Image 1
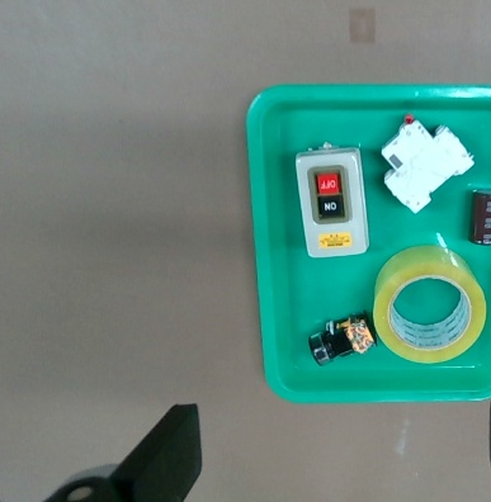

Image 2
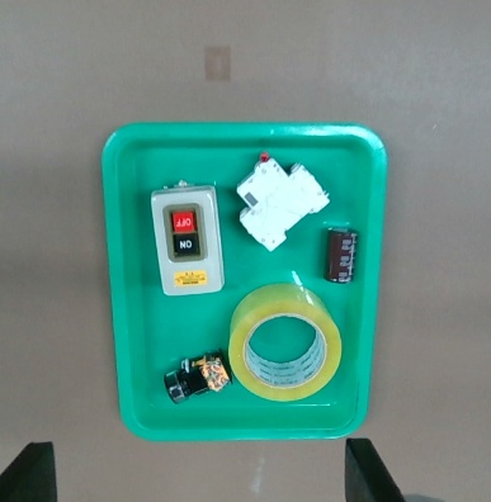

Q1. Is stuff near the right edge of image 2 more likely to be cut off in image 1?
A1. yes

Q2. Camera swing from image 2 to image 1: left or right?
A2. left

